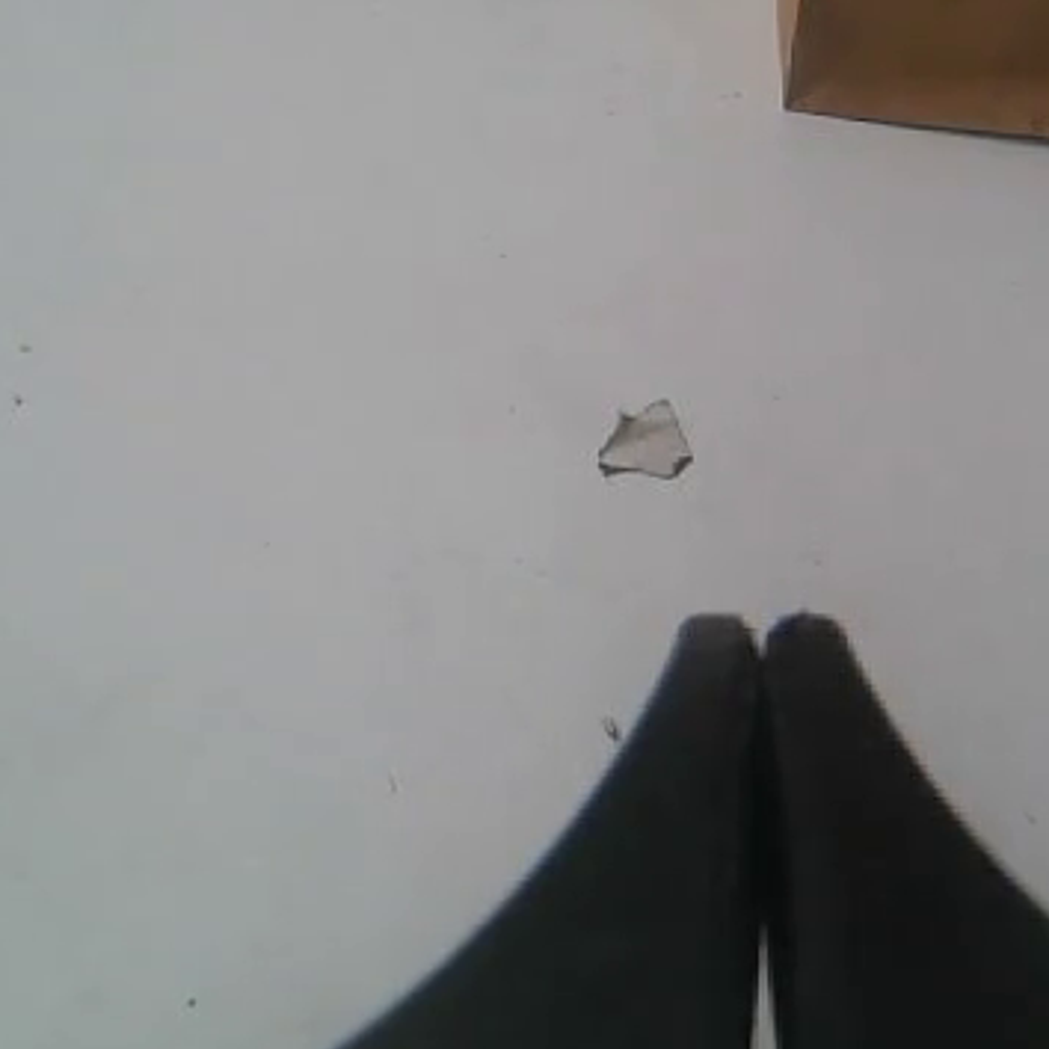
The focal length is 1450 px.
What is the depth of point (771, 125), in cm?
41.5
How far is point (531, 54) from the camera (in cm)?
42.0
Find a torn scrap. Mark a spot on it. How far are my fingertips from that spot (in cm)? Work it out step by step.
Where the fingertips would meet: pixel (759, 722), depth: about 12.0 cm
Torn scrap: pixel (647, 443), depth: about 33.3 cm
Forward = object depth - fingertip depth = 33.3 - 12.0 = 21.3 cm
Right of the fingertips: about -2.3 cm
Down from the fingertips: about -0.7 cm
Straight-line distance = sqrt(forward^2 + right^2 + down^2) = sqrt(21.3^2 + (-2.3)^2 + (-0.7)^2) = 21.4 cm
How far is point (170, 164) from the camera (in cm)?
37.1
